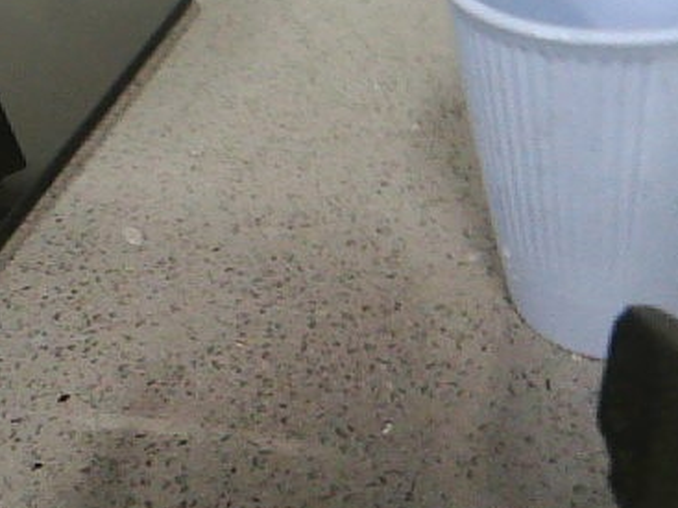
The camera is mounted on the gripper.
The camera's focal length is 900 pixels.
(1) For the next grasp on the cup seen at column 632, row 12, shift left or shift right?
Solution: Right
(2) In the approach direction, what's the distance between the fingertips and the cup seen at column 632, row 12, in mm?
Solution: About 131 mm
